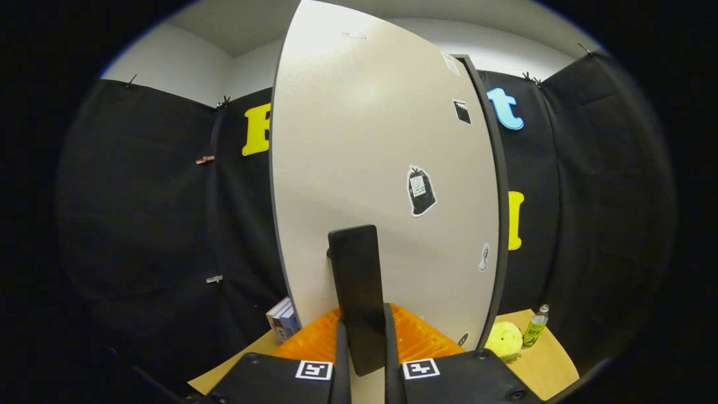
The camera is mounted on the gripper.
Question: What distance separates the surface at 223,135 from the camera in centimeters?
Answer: 89.5 cm.

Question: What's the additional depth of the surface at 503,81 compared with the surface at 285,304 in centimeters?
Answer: 21.5 cm.

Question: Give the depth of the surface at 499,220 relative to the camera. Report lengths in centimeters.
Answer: 29.4 cm.

